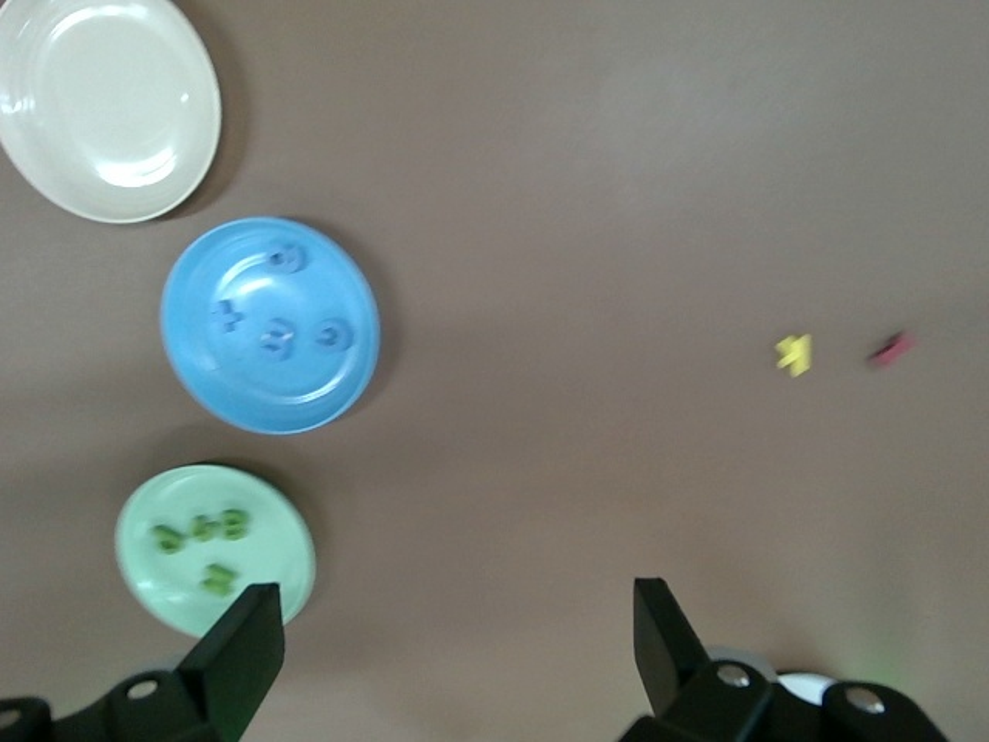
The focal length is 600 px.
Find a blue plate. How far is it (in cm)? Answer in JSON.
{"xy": [269, 313], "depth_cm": 55.6}
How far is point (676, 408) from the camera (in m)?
0.565
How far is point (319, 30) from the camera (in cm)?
49.7
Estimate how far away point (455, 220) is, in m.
0.531
